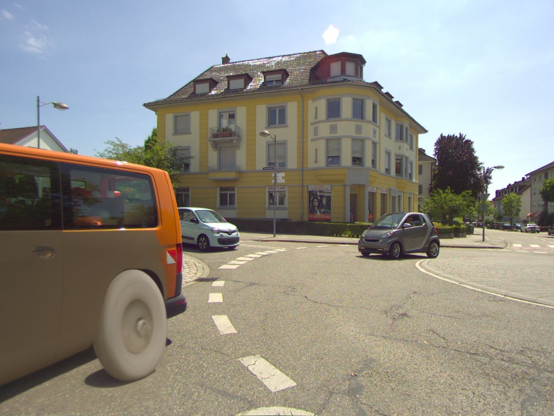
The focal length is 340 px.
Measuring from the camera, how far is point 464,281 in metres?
7.12

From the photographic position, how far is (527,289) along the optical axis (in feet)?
20.7

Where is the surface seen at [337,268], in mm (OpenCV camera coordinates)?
(1532, 1475, 8623)

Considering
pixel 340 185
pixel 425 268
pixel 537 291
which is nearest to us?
pixel 537 291

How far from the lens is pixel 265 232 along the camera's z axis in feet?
68.2

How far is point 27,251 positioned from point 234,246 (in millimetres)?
10989

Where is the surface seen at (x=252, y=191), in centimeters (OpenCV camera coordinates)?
(-205, -132, 2910)

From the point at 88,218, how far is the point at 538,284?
8203 mm

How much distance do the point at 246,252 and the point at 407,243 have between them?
5.47m

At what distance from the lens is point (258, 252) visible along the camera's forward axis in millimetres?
11798

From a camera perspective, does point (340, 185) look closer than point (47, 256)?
No

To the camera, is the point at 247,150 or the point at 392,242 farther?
the point at 247,150

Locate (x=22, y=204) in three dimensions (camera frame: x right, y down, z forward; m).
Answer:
(-3.02, -0.04, 4.01)

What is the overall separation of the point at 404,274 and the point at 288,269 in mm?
2736

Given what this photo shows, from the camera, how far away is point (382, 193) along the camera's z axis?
106 ft

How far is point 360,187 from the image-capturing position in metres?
27.3

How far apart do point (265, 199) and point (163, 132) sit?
38.7 feet

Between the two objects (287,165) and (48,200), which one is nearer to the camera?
(48,200)

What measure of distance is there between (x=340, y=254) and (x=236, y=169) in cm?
1910

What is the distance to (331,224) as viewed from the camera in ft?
69.5

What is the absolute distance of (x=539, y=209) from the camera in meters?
71.7

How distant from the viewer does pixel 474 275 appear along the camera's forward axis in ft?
25.5

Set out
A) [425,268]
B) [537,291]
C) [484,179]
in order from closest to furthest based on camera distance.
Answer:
1. [537,291]
2. [425,268]
3. [484,179]
